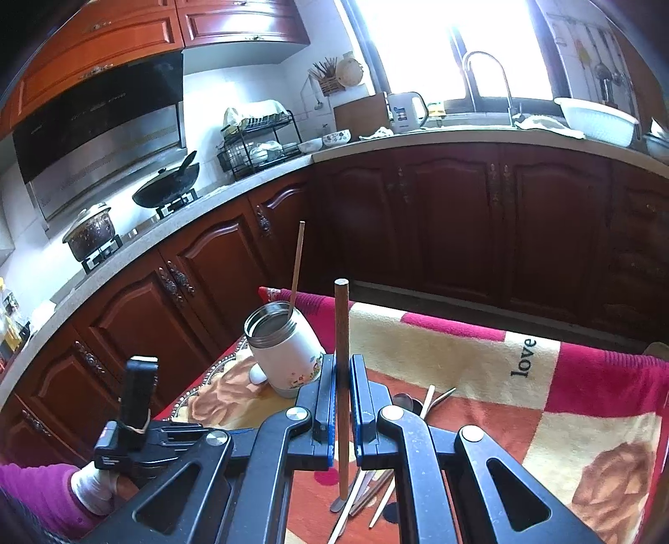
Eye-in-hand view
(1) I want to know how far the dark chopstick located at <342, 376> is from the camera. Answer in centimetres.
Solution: Somewhere near 10.9 centimetres.
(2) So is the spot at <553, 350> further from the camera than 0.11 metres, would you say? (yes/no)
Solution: yes
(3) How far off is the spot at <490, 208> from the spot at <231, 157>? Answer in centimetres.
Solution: Around 135.1 centimetres, point to point.
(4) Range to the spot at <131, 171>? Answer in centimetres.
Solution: 85.9 centimetres or so.
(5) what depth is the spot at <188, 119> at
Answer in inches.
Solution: About 40.3 inches from the camera.
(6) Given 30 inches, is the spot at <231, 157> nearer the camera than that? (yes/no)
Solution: no
